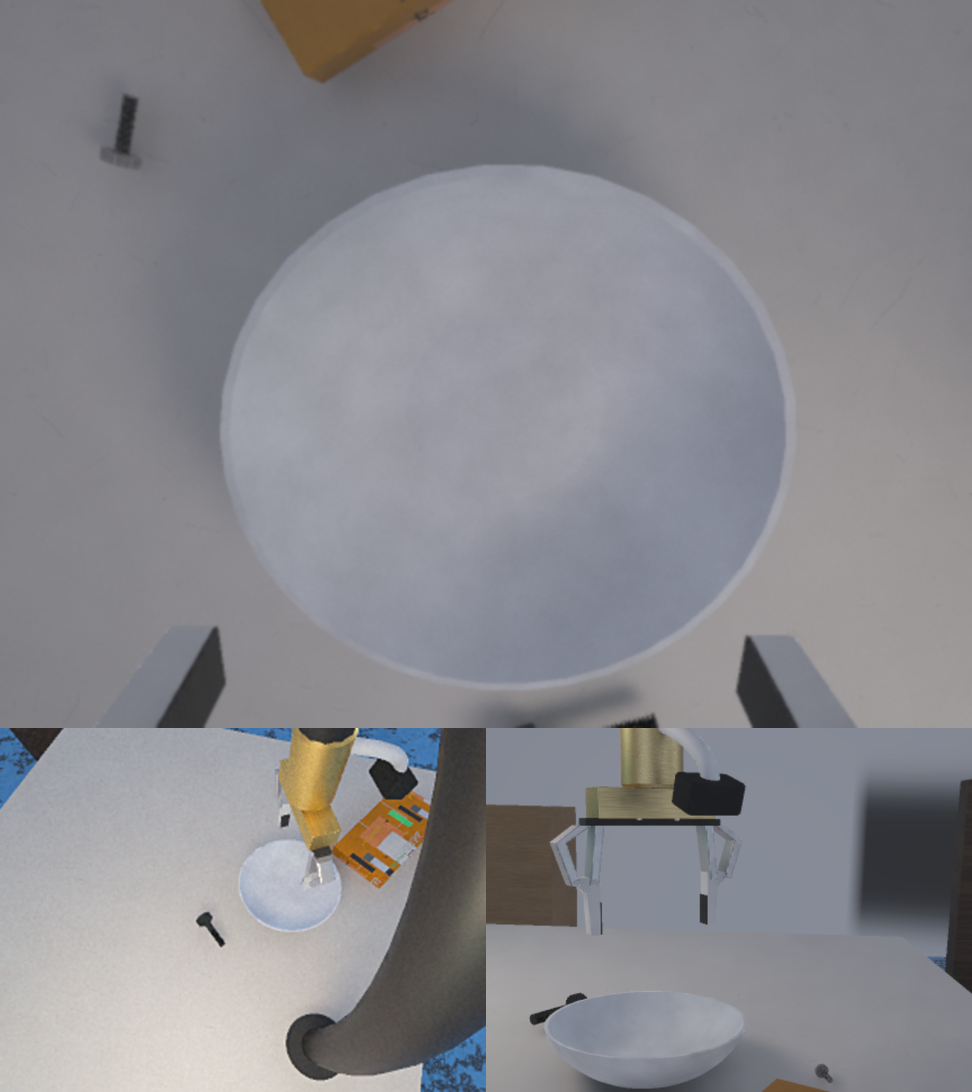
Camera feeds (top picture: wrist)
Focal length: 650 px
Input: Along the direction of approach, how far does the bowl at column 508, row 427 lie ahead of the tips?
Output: Close to 12.4 cm.
